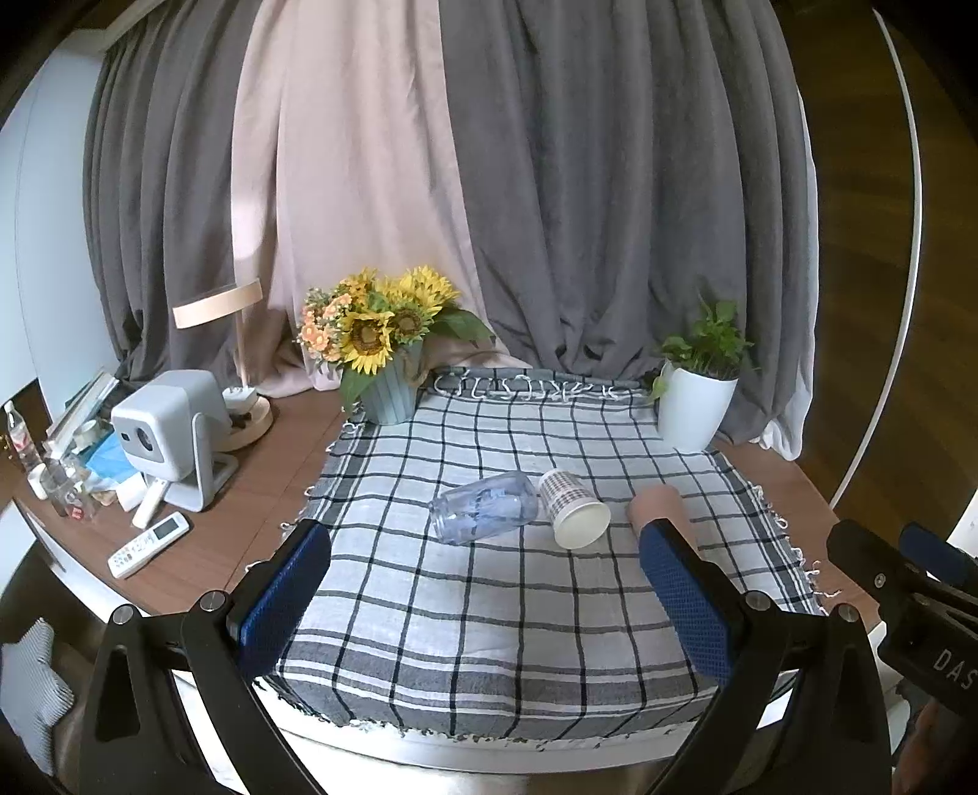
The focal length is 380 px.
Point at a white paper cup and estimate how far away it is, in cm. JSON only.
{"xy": [573, 517], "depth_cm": 40.1}
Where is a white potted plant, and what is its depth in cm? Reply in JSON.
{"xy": [696, 404], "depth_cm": 54.3}
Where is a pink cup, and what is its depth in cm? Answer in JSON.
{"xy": [656, 505], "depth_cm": 40.3}
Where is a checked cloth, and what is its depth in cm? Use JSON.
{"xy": [489, 606], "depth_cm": 35.7}
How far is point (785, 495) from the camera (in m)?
0.49
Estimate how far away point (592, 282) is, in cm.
64.4
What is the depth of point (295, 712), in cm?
26.8
